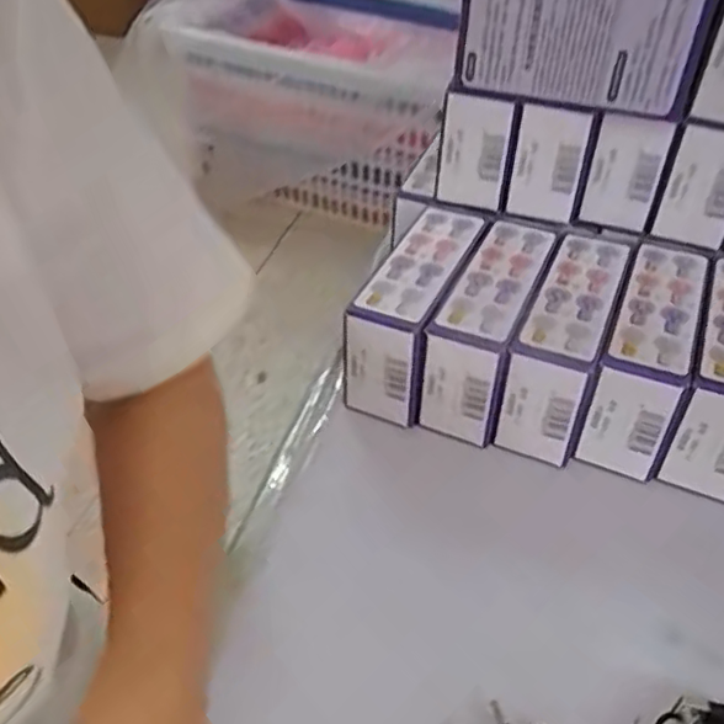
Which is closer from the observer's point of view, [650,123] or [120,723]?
[120,723]

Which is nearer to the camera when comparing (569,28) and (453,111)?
(569,28)

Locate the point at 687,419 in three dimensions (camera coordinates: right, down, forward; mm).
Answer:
(175, 31, 403)

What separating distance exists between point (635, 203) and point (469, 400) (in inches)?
7.02

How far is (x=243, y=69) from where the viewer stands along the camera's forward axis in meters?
1.952

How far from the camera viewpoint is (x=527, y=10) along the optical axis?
41.5cm

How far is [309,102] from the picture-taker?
184.4 cm

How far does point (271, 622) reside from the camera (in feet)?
1.378

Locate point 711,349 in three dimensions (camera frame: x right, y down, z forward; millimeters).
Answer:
(190, -7, 407)

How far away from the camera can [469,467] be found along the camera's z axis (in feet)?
1.501

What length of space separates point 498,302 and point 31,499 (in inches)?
11.40

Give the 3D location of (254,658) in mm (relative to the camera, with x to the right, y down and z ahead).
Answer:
(-59, 162, 410)

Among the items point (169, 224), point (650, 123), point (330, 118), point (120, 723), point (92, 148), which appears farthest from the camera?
point (330, 118)

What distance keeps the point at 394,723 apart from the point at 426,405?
0.573 feet

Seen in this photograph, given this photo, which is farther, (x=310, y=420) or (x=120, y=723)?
(x=310, y=420)

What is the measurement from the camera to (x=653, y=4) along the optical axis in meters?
0.393

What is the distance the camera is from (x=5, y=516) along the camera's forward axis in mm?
206

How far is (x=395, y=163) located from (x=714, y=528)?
5.023 feet

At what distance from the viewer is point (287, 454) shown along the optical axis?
444mm

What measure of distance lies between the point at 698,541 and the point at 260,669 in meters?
0.260

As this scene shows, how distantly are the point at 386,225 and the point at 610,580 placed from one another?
64.76 inches

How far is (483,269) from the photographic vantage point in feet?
1.499

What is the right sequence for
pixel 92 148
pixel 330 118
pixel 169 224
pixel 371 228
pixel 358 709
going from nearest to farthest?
pixel 92 148 < pixel 169 224 < pixel 358 709 < pixel 330 118 < pixel 371 228
